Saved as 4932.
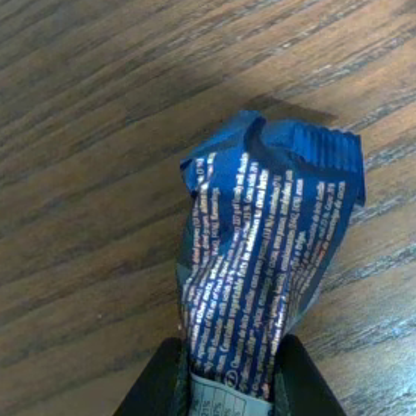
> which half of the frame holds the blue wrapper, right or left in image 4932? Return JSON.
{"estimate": "right"}
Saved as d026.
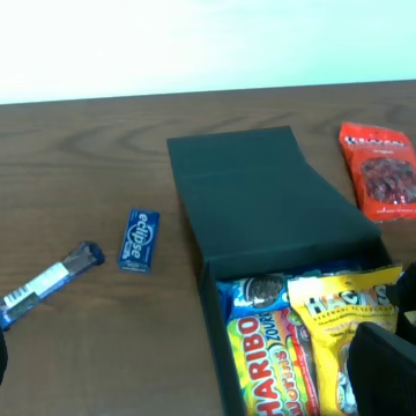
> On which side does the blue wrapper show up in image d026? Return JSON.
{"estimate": "left"}
